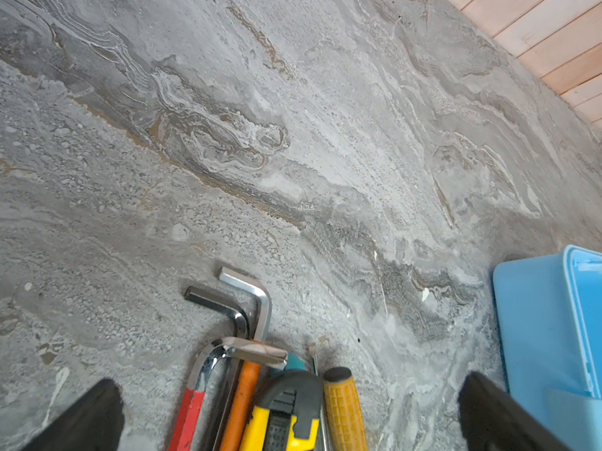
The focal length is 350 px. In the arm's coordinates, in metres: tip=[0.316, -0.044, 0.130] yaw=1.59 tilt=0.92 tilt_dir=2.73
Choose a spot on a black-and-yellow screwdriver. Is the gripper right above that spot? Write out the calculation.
Black-and-yellow screwdriver: pixel (345, 420)
Spot straight below the gripper: (180, 363)
Error right in the picture: about 0.101 m
Error up in the picture: about -0.034 m
Picture right, in the arm's axes = (cos(yaw), sin(yaw)) = (cos(1.59), sin(1.59)) = (-0.019, 1.000)
Picture up, in the arm's axes = (-sin(yaw), cos(yaw)) = (-1.000, -0.019)
Move = error right * picture right + error up * picture up = 0.101 * (-0.019, 1.000) + (-0.034) * (-1.000, -0.019) = (0.032, 0.102) m
Goal = tip + move = (0.316, -0.044) + (0.032, 0.102) = (0.348, 0.058) m
Distance to move = sqrt(0.032^2 + 0.102^2) = 0.107 m
Lined up (within 0.02 m)? 0.107 >= 0.02, so no
